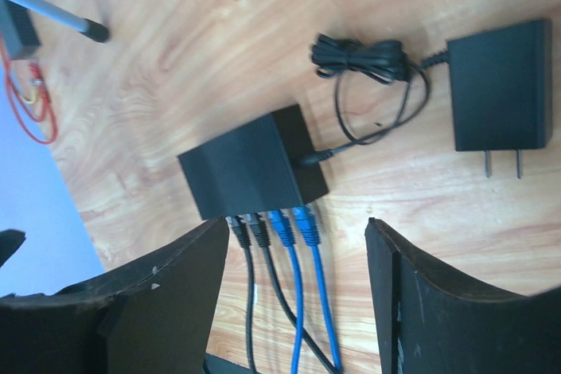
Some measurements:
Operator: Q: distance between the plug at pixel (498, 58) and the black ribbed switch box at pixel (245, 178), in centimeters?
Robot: 18.0cm.
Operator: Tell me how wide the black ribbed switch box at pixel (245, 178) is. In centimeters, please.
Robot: 6.3cm.
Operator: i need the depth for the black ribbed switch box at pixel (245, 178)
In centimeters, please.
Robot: 25.7cm.
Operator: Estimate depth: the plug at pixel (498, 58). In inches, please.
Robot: 5.1in.
